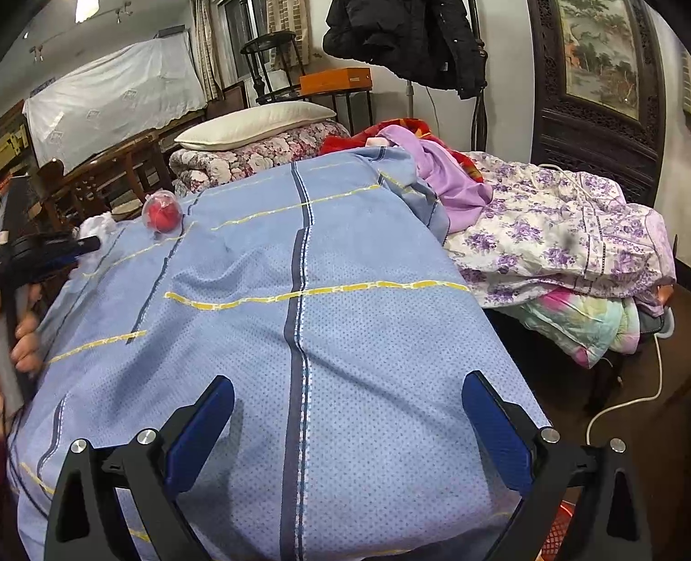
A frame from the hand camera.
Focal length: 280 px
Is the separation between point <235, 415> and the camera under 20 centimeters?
Yes.
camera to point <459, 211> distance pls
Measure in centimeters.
Around 51.7 centimeters.
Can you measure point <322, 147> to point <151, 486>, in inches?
Around 48.0 inches.
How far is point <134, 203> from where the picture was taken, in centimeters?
Around 93.6 centimeters.
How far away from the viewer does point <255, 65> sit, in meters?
Around 1.475 meters.
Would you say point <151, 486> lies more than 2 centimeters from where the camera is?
Yes.
